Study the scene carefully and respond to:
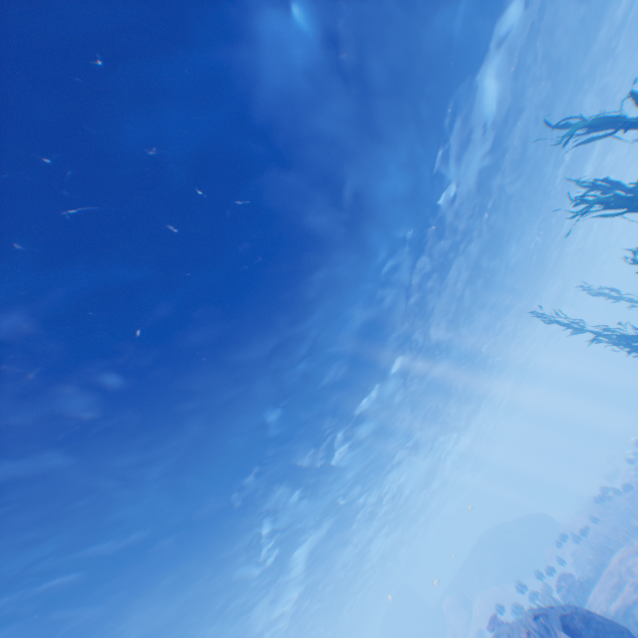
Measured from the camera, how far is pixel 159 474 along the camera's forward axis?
10.3 m

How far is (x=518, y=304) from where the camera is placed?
94.9 feet

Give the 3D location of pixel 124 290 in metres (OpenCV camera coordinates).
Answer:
(-4.46, -0.65, 7.30)

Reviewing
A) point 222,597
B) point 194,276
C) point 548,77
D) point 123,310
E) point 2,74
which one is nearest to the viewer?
point 2,74

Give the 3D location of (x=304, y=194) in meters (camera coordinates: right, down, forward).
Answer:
(-0.42, -3.62, 9.30)

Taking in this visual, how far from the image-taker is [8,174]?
17.6ft

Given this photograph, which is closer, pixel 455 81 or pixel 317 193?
pixel 317 193

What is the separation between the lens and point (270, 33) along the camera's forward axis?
275 inches

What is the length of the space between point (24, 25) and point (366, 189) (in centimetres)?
850

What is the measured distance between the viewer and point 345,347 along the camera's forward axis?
552 inches

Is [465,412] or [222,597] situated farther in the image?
[465,412]

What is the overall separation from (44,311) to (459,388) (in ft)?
94.5

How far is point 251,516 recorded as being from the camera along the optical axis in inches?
593

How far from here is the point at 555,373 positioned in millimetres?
73750

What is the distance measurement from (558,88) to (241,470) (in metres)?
24.0

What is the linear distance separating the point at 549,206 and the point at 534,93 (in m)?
10.6

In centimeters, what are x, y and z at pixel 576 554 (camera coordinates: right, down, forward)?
(1826, 1671, 2261)

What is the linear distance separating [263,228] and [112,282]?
3950mm

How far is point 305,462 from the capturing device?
16125 mm

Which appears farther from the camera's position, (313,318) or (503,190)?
(503,190)

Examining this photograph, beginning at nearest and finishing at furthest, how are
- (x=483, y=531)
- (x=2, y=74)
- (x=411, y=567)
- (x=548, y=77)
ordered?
(x=2, y=74)
(x=548, y=77)
(x=483, y=531)
(x=411, y=567)

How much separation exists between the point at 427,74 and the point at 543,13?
7580mm

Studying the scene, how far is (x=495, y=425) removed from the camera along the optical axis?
50.1 meters
